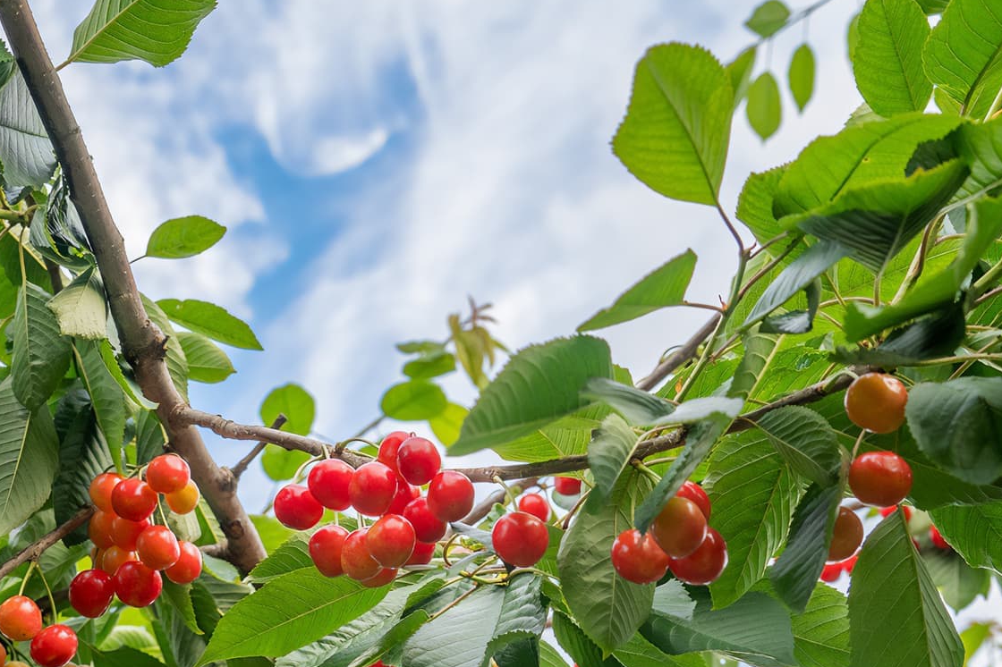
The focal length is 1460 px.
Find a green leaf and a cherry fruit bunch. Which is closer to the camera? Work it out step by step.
Green leaf: at (906, 659), depth ≈ 48.1 cm
Cherry fruit bunch: at (137, 538), depth ≈ 63.2 cm
Depths: 48.1 < 63.2
Closer: green leaf
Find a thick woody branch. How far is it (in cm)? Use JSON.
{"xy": [102, 224], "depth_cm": 63.1}
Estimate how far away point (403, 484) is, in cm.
56.1
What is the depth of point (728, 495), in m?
0.50
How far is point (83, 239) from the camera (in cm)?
64.9
